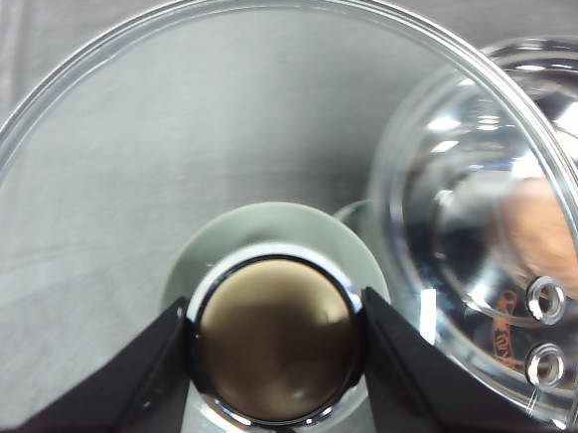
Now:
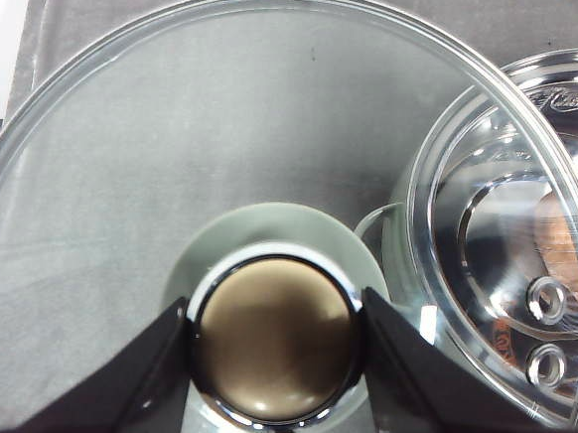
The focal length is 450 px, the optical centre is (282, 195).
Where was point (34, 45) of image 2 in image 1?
[3, 66]
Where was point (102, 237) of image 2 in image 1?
[81, 255]
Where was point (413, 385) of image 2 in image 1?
on the gripper
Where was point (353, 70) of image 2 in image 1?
[321, 71]
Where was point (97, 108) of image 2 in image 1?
[69, 126]
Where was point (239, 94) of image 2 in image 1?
[210, 103]
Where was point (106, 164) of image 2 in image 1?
[81, 181]
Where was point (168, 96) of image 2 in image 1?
[139, 109]
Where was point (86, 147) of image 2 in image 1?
[60, 165]
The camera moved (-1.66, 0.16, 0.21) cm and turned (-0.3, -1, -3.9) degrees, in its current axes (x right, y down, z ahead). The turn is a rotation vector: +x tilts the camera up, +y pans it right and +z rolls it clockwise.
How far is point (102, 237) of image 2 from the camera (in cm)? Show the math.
Same point in image 1: (81, 255)
Lens distortion: small
Corrected for the turn = (81, 255) rotated by (0.3, 1, 3.9) degrees = (87, 239)
Shift in x = 87 - 102 = -15 px
Pixels from centre = 87 - 282 = -195 px
Depth = (focal length · move right - pixels from centre · move ahead) / shift = (450 · (-1.66) - (-195) · 0.21) / (-15) = (-747 - (-40.95)) / (-15) = -706.05 / (-15) = 47.1 cm
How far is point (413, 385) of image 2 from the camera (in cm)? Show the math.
Same point in image 1: it moves with the camera, so can't triangulate
Depth by eye ≈ 8.3 cm
